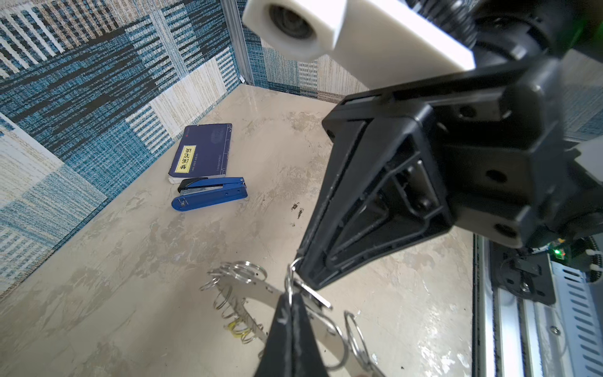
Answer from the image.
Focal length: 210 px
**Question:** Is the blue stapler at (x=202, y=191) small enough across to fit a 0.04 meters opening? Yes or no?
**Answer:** no

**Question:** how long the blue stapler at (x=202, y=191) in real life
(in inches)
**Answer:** around 5.6 inches

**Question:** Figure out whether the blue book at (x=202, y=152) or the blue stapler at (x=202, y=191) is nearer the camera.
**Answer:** the blue stapler

